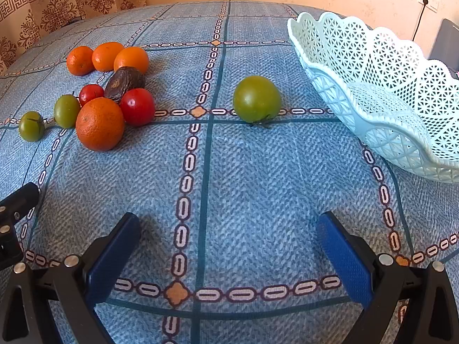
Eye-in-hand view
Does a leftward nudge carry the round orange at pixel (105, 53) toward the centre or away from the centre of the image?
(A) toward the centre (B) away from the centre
B
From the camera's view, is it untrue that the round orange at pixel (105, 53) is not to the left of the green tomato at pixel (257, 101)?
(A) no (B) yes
B
